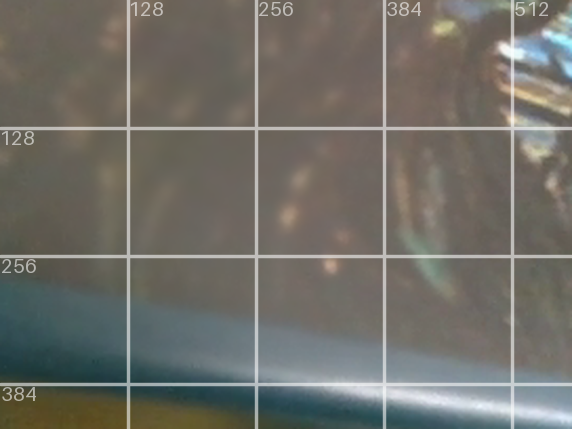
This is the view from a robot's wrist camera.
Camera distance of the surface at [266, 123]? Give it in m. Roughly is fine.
Approx. 0.05 m.
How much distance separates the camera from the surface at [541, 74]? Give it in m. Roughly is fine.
Approx. 0.06 m.
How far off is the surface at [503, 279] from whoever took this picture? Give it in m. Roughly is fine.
Approx. 0.05 m.
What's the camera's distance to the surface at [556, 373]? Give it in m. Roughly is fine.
Approx. 0.05 m.
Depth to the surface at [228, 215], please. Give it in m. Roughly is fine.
Approx. 0.05 m.
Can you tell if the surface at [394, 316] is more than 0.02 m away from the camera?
Yes.
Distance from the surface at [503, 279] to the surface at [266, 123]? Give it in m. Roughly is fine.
Approx. 0.02 m.
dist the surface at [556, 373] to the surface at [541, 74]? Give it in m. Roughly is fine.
Approx. 0.02 m.
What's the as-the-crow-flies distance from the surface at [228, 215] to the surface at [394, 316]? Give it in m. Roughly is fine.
Approx. 0.01 m.
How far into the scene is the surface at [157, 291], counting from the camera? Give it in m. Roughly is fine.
Approx. 0.04 m.
